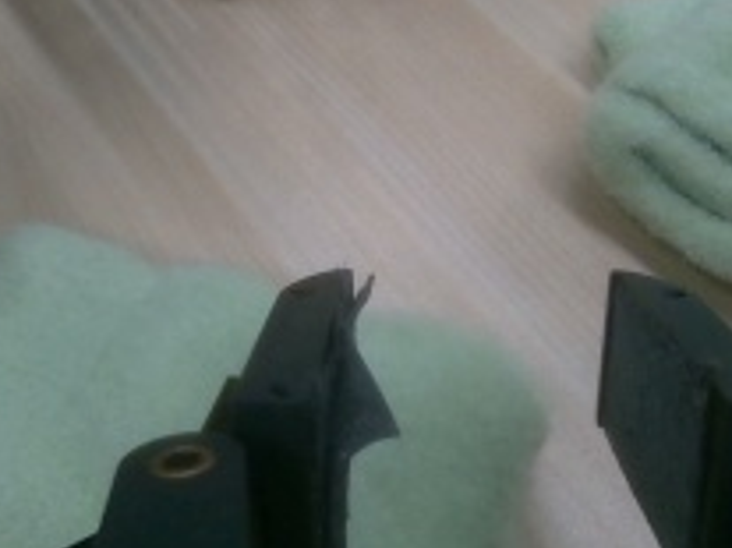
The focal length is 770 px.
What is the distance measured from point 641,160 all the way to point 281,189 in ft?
0.253

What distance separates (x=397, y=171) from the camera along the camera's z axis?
173 mm

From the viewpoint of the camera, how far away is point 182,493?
6.2 centimetres

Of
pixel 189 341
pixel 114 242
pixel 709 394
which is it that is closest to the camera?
pixel 709 394

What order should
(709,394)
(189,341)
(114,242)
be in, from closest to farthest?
(709,394) < (189,341) < (114,242)

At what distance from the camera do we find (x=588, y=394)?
14.6 centimetres

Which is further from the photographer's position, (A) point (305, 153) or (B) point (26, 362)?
(A) point (305, 153)

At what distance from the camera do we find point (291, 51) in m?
0.192

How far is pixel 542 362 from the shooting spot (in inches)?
5.89

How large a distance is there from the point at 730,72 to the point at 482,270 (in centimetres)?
6.4

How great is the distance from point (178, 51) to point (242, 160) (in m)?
0.039

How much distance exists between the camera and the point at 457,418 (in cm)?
12.1

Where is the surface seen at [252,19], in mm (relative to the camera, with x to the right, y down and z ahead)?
(-29, -65, 198)

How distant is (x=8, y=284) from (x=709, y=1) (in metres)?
0.148

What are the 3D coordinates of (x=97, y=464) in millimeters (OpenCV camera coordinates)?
(-35, 25, 102)

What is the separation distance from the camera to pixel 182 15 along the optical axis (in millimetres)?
200

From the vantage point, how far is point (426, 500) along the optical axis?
0.110m

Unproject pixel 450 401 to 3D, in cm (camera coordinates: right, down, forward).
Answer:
(1.4, 2.0, 12.3)

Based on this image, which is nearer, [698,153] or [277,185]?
[698,153]

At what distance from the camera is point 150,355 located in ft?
0.367

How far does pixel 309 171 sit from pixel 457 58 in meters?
0.049

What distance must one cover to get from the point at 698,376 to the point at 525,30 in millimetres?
139
